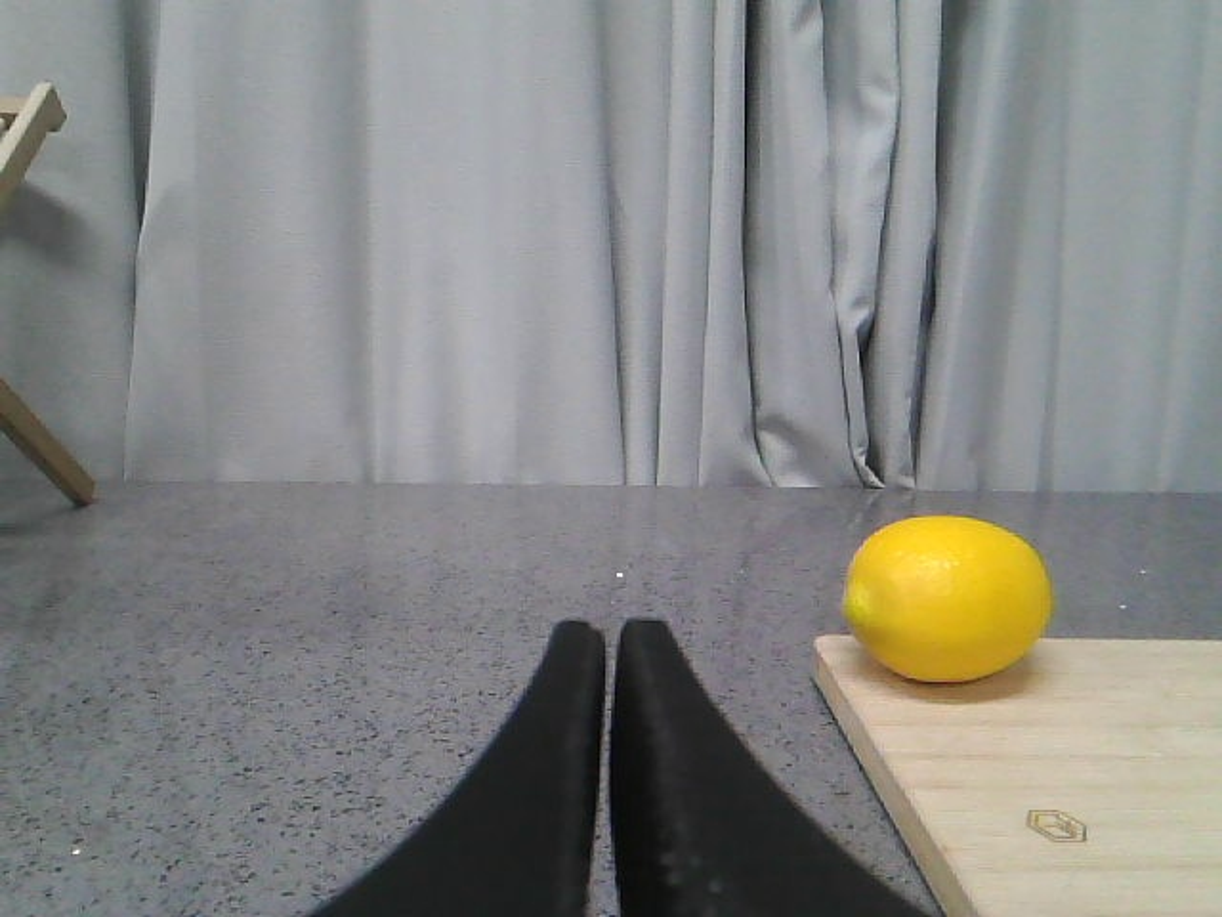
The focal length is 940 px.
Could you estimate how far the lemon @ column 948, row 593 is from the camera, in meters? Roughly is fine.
0.35 meters

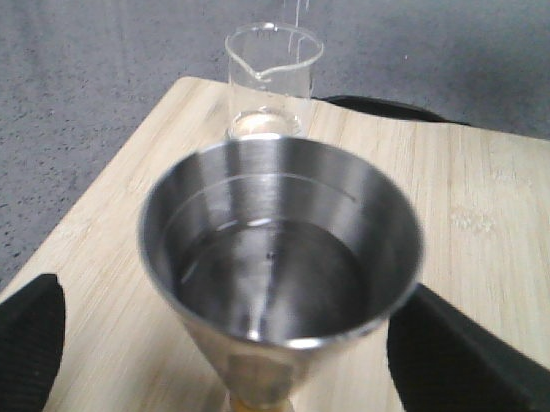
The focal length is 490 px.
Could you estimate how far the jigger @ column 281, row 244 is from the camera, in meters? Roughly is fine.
0.11 meters

